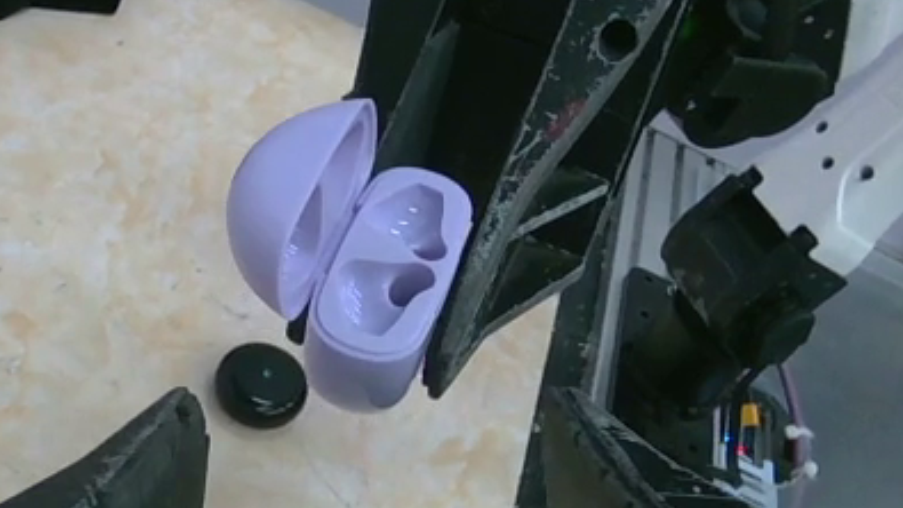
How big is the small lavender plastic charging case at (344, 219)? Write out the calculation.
True size ≈ 4.4 cm
Opposite edges: (284, 122), (424, 347)
Size in pixels = √((424 - 284)² + (347 - 122)²) = 265 px
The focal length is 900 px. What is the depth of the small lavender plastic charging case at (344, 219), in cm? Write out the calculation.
Depth = focal length · true size / size in pixels = 900 · 4.4 / 265 = 14.9 cm
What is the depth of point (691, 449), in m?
0.545
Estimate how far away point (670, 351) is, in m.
0.542
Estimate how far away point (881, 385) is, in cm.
66.5
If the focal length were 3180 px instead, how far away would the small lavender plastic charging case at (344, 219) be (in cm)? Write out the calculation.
Depth = focal length · true size / size in pixels = 3180 · 4.4 / 265 = 52.8 cm
